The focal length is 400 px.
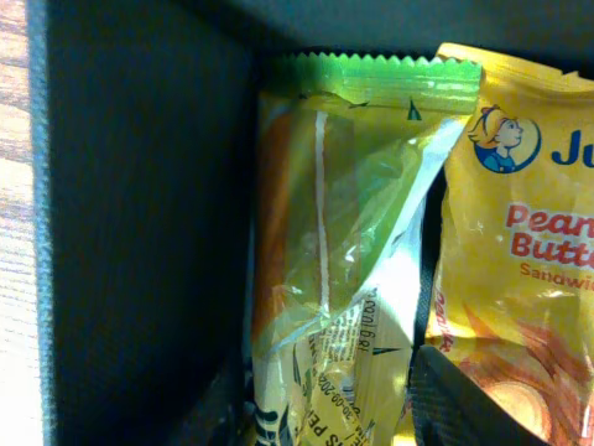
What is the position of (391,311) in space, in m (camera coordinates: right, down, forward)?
(0.021, 0.019, 0.087)

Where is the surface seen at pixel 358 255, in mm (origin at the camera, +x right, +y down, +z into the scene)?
(12, 7, 81)

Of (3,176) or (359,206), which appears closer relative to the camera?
(359,206)

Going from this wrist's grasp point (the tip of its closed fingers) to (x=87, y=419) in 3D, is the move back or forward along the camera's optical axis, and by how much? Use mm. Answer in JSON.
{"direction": "back", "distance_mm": 42}

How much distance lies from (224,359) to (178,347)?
1.4 cm

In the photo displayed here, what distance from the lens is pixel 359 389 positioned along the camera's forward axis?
0.292ft

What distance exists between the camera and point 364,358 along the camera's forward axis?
88mm

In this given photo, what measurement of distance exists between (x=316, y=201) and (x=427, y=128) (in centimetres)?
2.7

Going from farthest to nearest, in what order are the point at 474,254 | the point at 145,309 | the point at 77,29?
the point at 474,254 → the point at 145,309 → the point at 77,29

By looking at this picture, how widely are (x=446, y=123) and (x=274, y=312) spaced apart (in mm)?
52

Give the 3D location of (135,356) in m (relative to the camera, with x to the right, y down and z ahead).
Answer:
(-0.024, 0.020, 0.061)

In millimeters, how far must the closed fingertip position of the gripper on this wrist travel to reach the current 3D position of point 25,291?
112

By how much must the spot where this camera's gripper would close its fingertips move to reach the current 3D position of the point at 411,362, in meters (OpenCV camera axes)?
(0.022, 0.000, 0.000)

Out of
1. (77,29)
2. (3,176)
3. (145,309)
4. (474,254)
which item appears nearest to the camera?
(77,29)

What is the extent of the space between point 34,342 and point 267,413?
0.11 metres

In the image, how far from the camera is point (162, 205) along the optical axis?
0.216ft

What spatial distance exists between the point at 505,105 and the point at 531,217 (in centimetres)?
2.3

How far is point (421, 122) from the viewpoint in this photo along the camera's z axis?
0.08 metres

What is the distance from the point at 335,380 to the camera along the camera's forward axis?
8.8cm

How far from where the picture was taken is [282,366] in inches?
3.38

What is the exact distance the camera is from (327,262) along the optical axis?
8.1 cm

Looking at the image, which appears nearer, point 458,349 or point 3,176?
point 458,349

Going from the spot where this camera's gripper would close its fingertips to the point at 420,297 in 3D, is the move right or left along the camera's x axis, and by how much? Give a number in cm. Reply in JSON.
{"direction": "right", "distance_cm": 2.3}

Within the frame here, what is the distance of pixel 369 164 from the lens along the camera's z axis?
0.263 feet

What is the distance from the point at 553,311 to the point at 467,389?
0.03 meters

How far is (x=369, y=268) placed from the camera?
81 mm

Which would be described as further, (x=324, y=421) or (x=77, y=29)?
(x=324, y=421)
